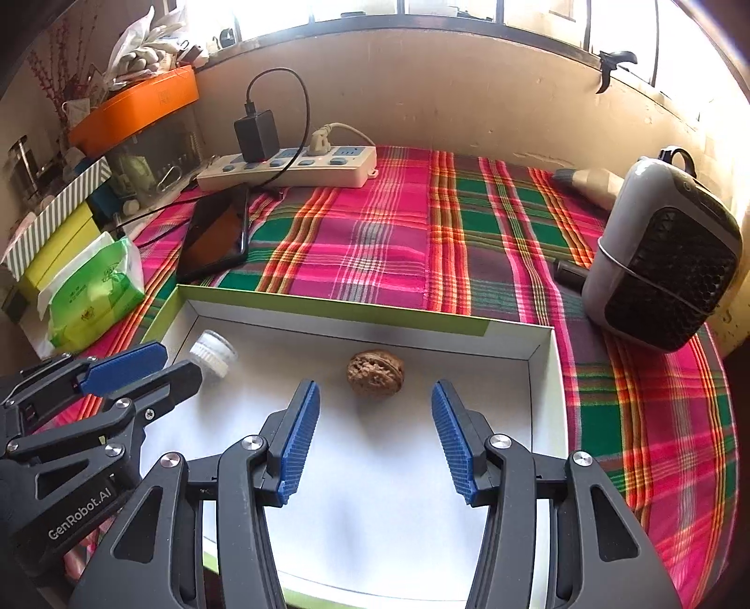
* **estimated width of the brown walnut:** 2.8 centimeters
* **depth to the brown walnut:** 13.5 centimeters
